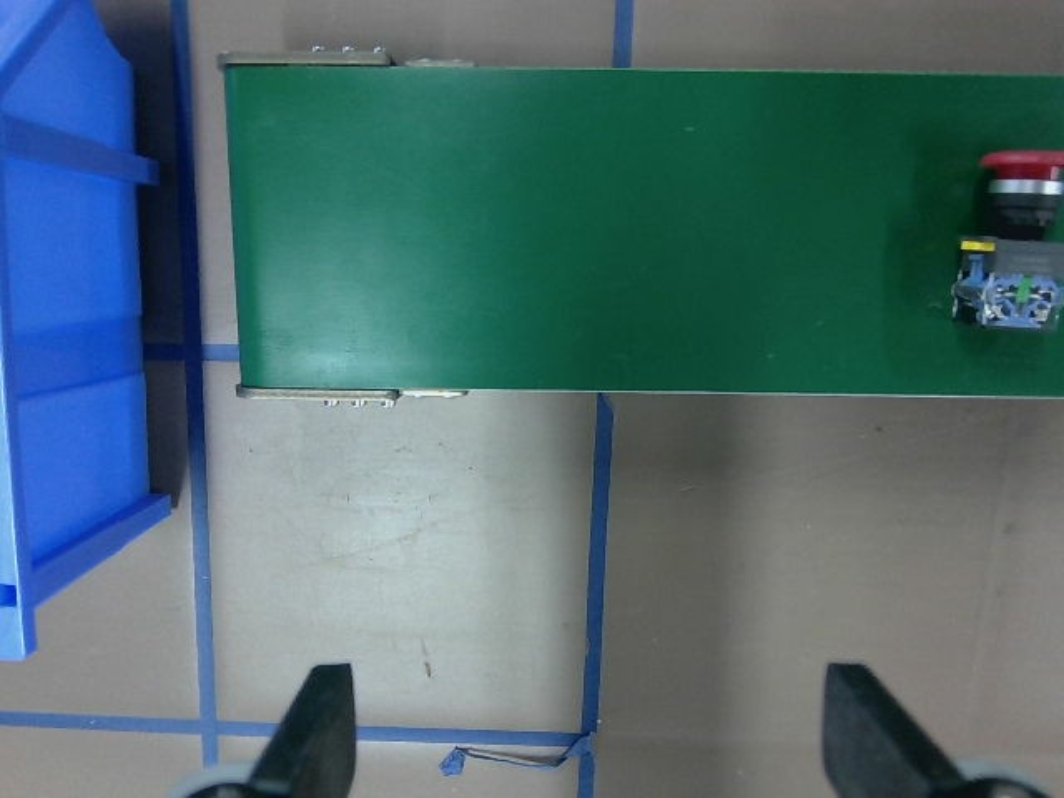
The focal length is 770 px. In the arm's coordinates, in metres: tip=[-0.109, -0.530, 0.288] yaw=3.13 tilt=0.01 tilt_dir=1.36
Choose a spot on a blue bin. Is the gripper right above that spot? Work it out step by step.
Blue bin: at (75, 499)
Going straight down, the gripper lands at: (562, 438)
Offset right in the image ≈ -0.242 m
Offset up in the image ≈ -0.011 m
Image right, in the arm's axes = (cos(yaw), sin(yaw)) = (cos(3.13), sin(3.13)) = (-1.000, 0.012)
Image up, in the arm's axes = (-sin(yaw), cos(yaw)) = (-0.012, -1.000)
Move = offset right × image right + offset up × image up = -0.242 × (-1.000, 0.012) + (-0.011) × (-0.012, -1.000) = (0.242, 0.008) m
Target = tip + move = (-0.109, -0.530) + (0.242, 0.008) = (0.133, -0.522) m
Distance to move = √(0.242² + 0.008²) = 0.242 m
Lined up (within 0.02 m)? 0.242 ≥ 0.02, so no
